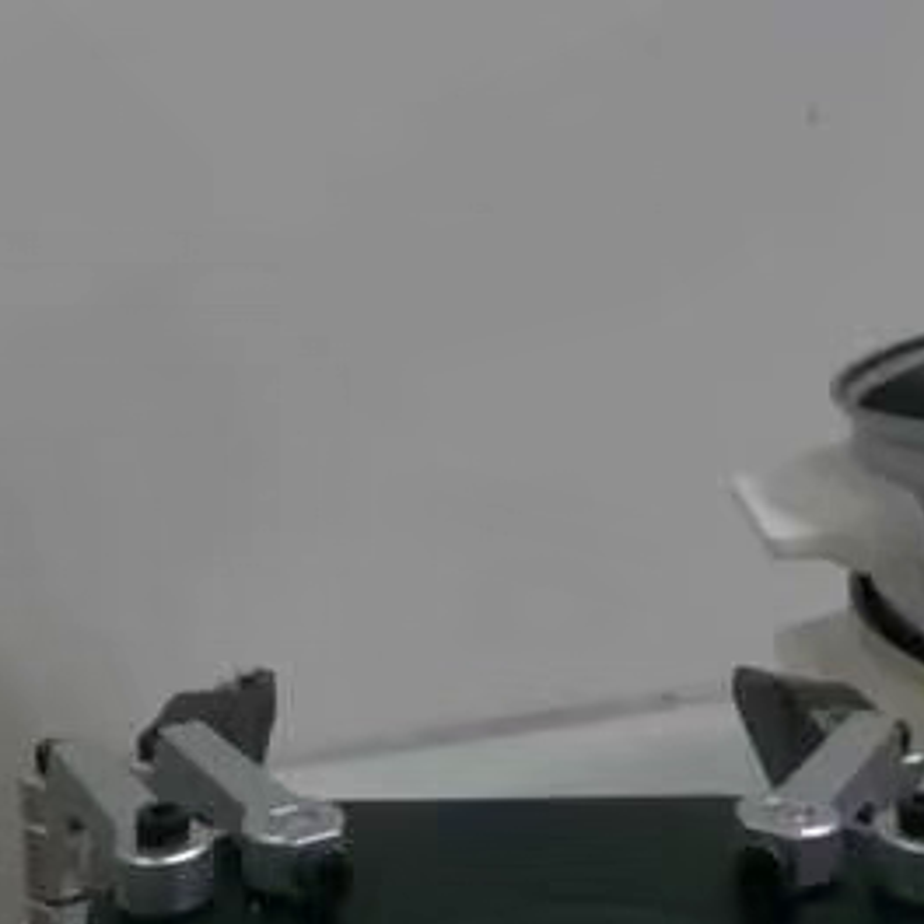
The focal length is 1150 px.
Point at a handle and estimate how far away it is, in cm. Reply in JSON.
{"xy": [838, 516], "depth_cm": 33.7}
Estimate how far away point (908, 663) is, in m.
0.336
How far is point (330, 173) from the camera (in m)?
0.662
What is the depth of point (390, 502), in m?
0.689
